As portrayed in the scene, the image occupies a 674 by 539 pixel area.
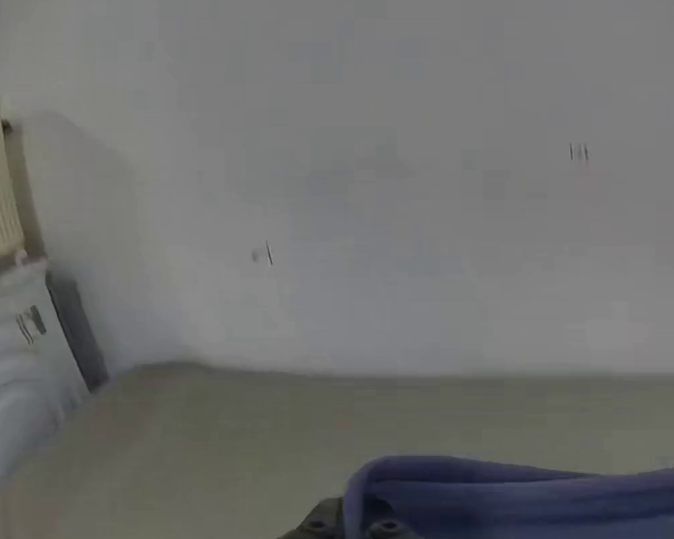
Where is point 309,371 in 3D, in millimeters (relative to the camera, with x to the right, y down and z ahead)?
(-61, 224, 820)

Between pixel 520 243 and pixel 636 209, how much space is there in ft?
0.87

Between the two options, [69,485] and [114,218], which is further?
[114,218]

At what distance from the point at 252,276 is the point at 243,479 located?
1.492 ft

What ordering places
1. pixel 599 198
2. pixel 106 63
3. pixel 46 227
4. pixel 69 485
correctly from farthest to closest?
pixel 46 227 → pixel 106 63 → pixel 599 198 → pixel 69 485

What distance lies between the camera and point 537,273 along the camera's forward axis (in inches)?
27.48

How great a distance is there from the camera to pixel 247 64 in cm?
70.9

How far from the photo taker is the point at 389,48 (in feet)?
2.12

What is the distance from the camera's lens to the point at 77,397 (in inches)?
34.92

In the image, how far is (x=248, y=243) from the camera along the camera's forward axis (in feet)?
2.70

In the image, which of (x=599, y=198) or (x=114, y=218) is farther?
(x=114, y=218)

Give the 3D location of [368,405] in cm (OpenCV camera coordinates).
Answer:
(5.7, 24.7, 66.3)

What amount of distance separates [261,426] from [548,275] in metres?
0.63

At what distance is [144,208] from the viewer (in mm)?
856

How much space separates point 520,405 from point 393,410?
0.24 meters

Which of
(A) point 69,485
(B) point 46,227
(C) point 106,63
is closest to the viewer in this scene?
(A) point 69,485

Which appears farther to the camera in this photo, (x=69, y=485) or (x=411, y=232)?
(x=411, y=232)

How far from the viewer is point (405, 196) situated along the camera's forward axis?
28.44 inches

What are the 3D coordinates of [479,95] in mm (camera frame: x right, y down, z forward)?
(253, -328, 634)

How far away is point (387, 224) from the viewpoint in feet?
2.44

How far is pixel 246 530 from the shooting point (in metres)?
0.41

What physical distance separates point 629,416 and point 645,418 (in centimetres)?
3.5

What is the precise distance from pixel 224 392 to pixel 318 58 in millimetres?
692
